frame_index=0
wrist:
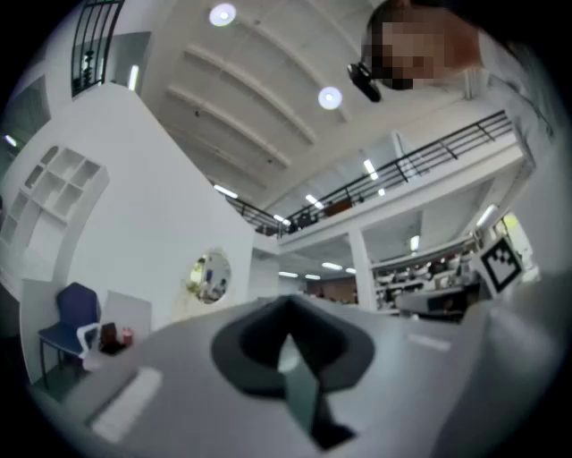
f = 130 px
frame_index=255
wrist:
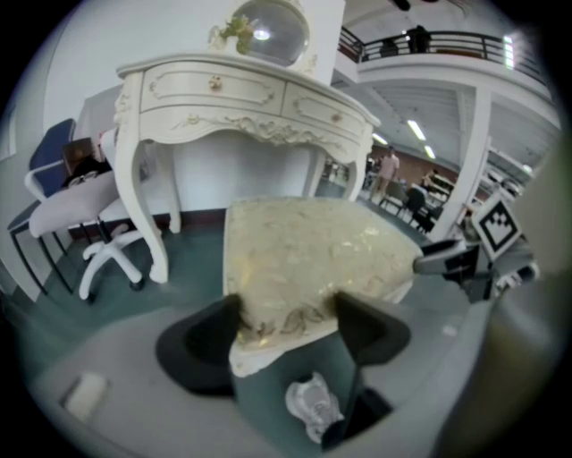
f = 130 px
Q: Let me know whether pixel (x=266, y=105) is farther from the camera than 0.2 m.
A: yes
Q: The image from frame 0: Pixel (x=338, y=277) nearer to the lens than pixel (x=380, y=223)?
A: no
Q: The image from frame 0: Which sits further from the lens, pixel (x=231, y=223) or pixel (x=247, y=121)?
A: Pixel (x=247, y=121) sits farther back.
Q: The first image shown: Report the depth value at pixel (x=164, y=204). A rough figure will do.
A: It's about 1.2 m away.
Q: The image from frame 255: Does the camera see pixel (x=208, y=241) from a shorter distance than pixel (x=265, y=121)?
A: no
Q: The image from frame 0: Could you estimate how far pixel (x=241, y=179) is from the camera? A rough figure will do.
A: The camera is 5.8 m from pixel (x=241, y=179).
